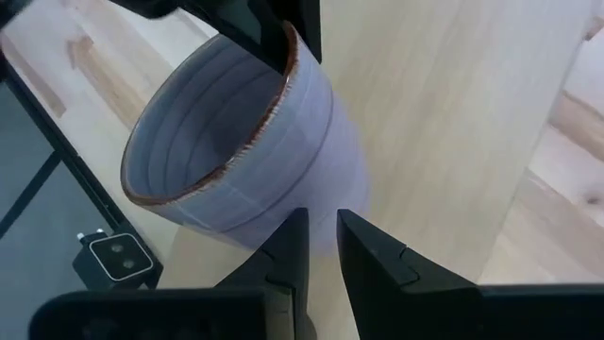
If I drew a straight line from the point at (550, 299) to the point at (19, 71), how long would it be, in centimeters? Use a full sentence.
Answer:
Measured in 3D, the distance from the point at (550, 299) to the point at (19, 71) is 50.4 centimetres.
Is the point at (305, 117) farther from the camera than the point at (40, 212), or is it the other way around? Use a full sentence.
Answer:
Of the pair the point at (305, 117) and the point at (40, 212), the one farther out is the point at (40, 212).
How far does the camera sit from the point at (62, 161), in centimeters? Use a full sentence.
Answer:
Along the camera's viewing axis, the point at (62, 161) is 33.3 centimetres out.
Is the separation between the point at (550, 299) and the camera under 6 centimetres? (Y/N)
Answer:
Y
